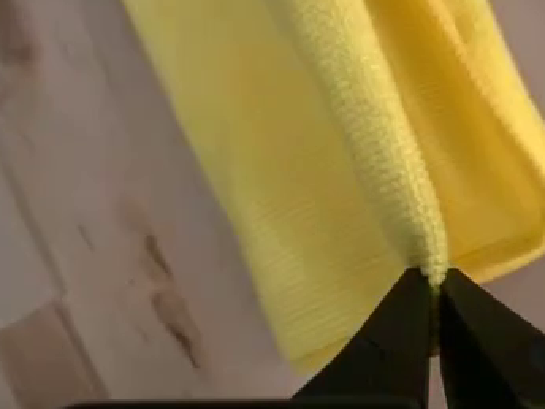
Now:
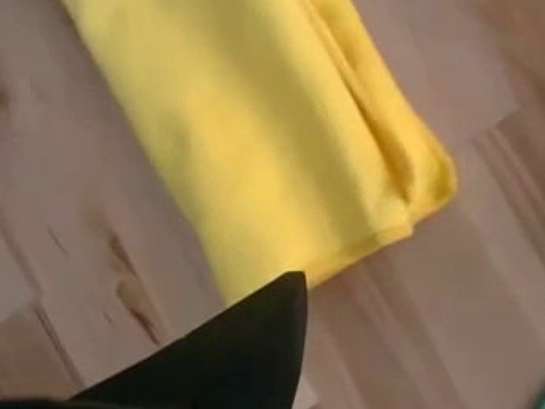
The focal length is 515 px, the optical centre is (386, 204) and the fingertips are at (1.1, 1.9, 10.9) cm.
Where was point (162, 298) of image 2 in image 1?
[204, 316]
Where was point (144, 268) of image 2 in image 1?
[185, 278]
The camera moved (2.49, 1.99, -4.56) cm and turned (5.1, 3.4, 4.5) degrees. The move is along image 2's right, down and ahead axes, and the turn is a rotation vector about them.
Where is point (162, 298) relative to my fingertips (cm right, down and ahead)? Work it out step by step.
In image 1: (204, 316)
Lens distortion: small
Corrected for the turn = (204, 316) rotated by (-5.1, -3.4, -4.5) degrees = (175, 384)
Shift in y = 384 − 298 = 86 px
Pixels from centre = 384 − 204 = 180 px
Depth = (focal length × move down − pixels from centre × move ahead) ÷ shift = (515 × 1.99 − 180 × (-4.56)) ÷ 86 = (1024.85 − (-820.8)) ÷ 86 = 1845.65 ÷ 86 = 21.5 cm
Right of the camera = (x − centre x) × depth ÷ focal length = (162 − 386) × 21.5 ÷ 515 = -9.4 cm
Down from the camera = (y − centre y) × depth ÷ focal length = (298 − 204) × 21.5 ÷ 515 = 3.9 cm
From the fingertips = (right, down, depth) − fingertips = (-9.4, 3.9, 21.5) − (1.1, 1.9, 10.9) = (-10.5, 2.0, 10.6) cm
Would the fingertips close on that exact spot? no
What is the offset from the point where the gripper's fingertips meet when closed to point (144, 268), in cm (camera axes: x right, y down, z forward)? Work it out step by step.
In image 1: (185, 278)
Lens distortion: small
Corrected for the turn = (185, 278) rotated by (-5.1, -3.4, -4.5) degrees = (153, 346)
Shift in y = 346 − 268 = 78 px
Pixels from centre = 346 − 204 = 142 px
Depth = (focal length × move down − pixels from centre × move ahead) ÷ shift = (515 × 1.99 − 142 × (-4.56)) ÷ 78 = (1024.85 − (-647.52)) ÷ 78 = 1672.37 ÷ 78 = 21.4 cm
Right of the camera = (x − centre x) × depth ÷ focal length = (144 − 386) × 21.4 ÷ 515 = -10.1 cm
Down from the camera = (y − centre y) × depth ÷ focal length = (268 − 204) × 21.4 ÷ 515 = 2.7 cm
From the fingertips = (right, down, depth) − fingertips = (-10.1, 2.7, 21.4) − (1.1, 1.9, 10.9) = (-11.2, 0.8, 10.5) cm
Would the fingertips close on that exact spot? no
